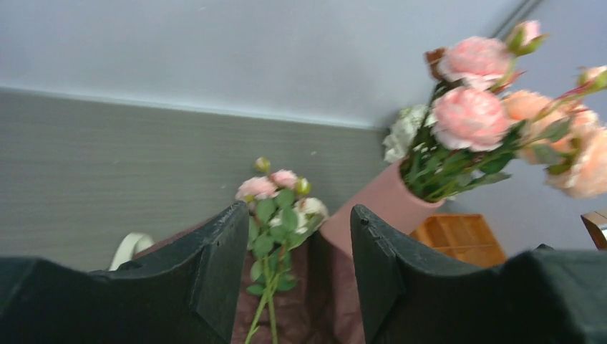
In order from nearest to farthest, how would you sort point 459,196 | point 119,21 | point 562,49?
point 119,21 < point 562,49 < point 459,196

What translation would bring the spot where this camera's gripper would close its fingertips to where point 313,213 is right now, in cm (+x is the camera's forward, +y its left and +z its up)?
(45.8, -2.2, -5.9)

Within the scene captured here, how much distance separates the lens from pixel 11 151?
51.3 cm

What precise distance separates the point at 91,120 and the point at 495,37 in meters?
0.963

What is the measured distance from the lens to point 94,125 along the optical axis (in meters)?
0.602

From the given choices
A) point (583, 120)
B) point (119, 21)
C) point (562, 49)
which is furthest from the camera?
point (562, 49)

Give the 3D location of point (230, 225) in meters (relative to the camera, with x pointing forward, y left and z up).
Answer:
(0.113, 0.027, -0.019)

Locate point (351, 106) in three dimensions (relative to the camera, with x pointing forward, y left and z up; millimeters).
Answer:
(883, -138, 193)

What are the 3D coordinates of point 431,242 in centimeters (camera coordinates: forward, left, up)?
(76.1, -31.6, -16.9)

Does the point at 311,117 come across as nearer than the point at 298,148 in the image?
No

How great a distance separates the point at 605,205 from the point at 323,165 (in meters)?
0.584

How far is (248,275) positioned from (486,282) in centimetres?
54.0

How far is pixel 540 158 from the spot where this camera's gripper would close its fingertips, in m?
0.283

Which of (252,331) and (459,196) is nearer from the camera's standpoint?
(252,331)

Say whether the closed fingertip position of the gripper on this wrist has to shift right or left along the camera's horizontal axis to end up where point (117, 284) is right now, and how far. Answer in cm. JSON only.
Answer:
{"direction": "left", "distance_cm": 2.5}

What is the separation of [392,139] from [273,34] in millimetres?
453

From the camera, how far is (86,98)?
0.630 metres

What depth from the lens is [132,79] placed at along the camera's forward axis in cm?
64.2

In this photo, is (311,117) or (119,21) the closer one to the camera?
(119,21)

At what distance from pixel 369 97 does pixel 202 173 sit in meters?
0.506

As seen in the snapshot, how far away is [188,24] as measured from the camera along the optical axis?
57.8 centimetres

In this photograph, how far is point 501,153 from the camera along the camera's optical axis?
34.4 cm

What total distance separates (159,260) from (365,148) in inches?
33.23

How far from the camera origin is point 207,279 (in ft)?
0.275

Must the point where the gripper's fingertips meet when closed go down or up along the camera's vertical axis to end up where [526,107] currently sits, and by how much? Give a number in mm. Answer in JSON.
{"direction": "up", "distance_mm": 89}

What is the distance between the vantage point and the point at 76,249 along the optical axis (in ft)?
1.531

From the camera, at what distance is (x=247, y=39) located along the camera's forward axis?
63.5cm
